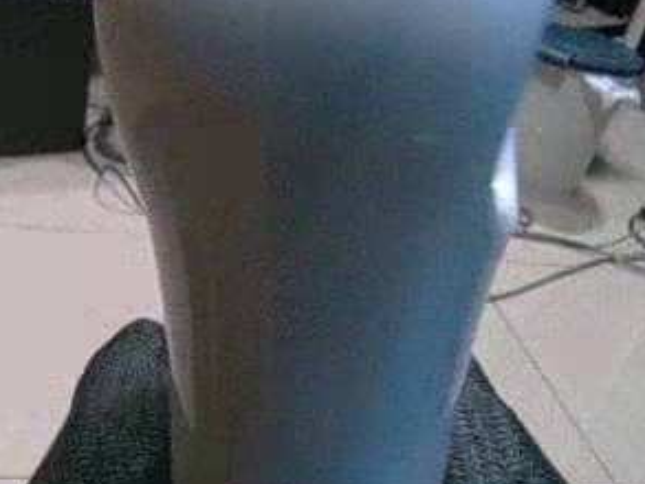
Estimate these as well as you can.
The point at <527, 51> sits 6.7 cm from the camera.
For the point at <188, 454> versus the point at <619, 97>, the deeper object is the point at <619, 97>.
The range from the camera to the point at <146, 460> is 6.4 cm.
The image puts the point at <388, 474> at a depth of 5.7 cm.
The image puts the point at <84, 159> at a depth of 146.1 cm.
